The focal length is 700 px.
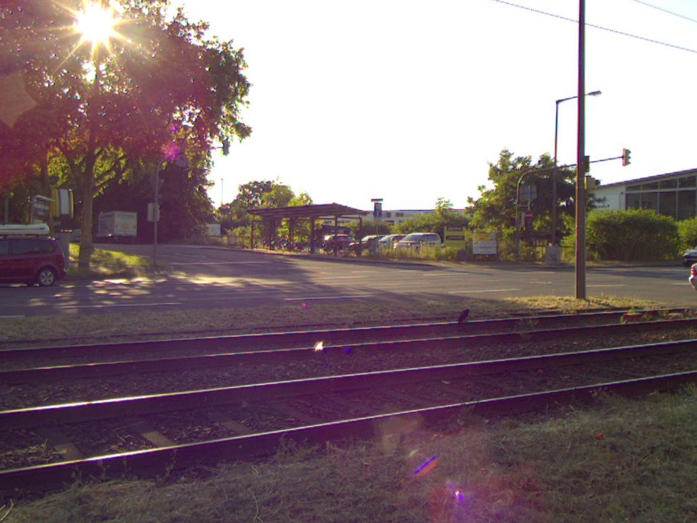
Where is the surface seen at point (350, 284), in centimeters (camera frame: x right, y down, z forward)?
(3, 69, 2236)

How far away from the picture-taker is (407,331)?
12207 mm

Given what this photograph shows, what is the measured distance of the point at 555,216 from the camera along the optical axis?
49892mm

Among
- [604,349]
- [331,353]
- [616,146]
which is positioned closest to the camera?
[331,353]

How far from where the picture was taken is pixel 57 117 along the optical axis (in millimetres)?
35129

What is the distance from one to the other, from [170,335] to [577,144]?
12400 millimetres

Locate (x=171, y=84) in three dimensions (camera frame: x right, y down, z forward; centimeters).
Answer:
(-901, -865, 3446)

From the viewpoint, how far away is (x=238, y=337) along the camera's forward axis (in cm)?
1046

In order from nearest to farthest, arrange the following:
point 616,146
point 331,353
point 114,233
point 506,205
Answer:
point 331,353
point 616,146
point 506,205
point 114,233

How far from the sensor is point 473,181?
1991 inches

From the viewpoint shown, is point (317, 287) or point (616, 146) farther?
point (616, 146)

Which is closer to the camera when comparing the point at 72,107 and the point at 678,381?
the point at 678,381

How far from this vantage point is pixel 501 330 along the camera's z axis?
1171 cm

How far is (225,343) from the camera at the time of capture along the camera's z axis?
394 inches

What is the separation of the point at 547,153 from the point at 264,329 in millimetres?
39433

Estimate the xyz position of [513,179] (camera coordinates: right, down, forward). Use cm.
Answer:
(990, -484, 4437)

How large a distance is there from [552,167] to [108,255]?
28415 millimetres

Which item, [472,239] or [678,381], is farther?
[472,239]

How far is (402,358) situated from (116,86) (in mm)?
40054

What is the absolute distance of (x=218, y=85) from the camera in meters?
35.3

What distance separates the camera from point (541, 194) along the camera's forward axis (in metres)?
47.8

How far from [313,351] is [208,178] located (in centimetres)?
7030

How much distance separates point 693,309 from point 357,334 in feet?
29.3
